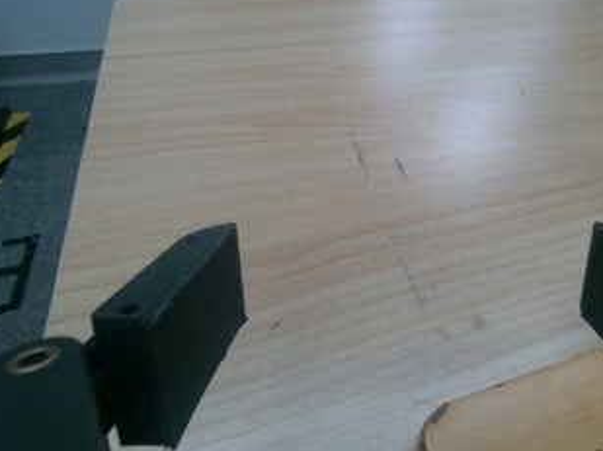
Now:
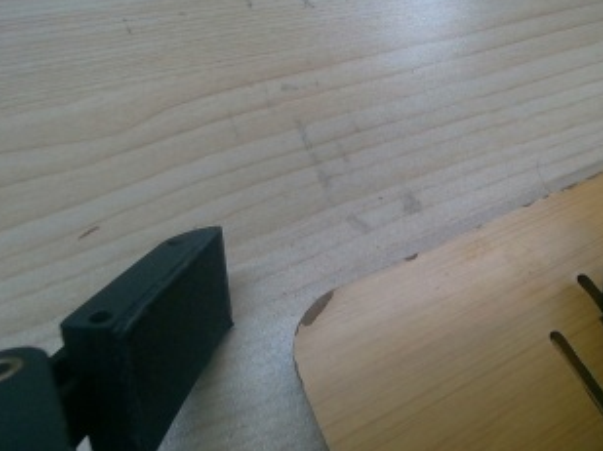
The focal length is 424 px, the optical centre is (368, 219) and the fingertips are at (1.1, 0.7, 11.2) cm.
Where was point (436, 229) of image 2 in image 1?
[495, 341]
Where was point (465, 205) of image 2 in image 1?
[515, 326]
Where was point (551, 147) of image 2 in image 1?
[576, 288]
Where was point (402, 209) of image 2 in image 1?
[473, 326]
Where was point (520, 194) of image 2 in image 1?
[553, 321]
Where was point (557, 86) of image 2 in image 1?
[580, 243]
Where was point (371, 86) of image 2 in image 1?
[449, 238]
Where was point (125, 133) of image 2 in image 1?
[293, 262]
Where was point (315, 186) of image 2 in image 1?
[414, 306]
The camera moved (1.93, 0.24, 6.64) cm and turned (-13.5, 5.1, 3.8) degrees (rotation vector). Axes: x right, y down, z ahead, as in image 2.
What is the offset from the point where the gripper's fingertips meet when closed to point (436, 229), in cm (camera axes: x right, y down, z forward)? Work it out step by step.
In image 1: (495, 341)
Lens distortion: small, but the shift is too small to rely on once the turn is undone
Estimated depth ≈ 11.6 cm
Right of the camera = (x - centre x) · depth / focal length = (436 - 368) · 11.6 / 424 = 1.9 cm
Down from the camera = (y - centre y) · depth / focal length = (229 - 219) · 11.6 / 424 = 0.3 cm
From the fingertips = (right, down, depth) - fingertips = (1.9, 0.3, 11.6) - (1.1, 0.7, 11.2) = (0.8, -0.4, 0.4) cm
Between the fingers? yes
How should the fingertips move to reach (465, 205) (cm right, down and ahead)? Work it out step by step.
In image 1: (515, 326)
Lens distortion: small
Without the rotation = (515, 326) rotated by (13.5, -5.1, -3.8) degrees = (474, 214)
Shift in x = 474 - 465 = 9 px, too small to triangulate
Estimated depth ≈ 12.1 cm
Right of the camera = (x - centre x) · depth / focal length = (465 - 368) · 12.1 / 424 = 2.8 cm
Down from the camera = (y - centre y) · depth / focal length = (205 - 219) · 12.1 / 424 = -0.4 cm
From the fingertips = (right, down, depth) - fingertips = (2.8, -0.4, 12.1) - (1.1, 0.7, 11.2) = (1.7, -1.1, 0.9) cm
Between the fingers? maybe
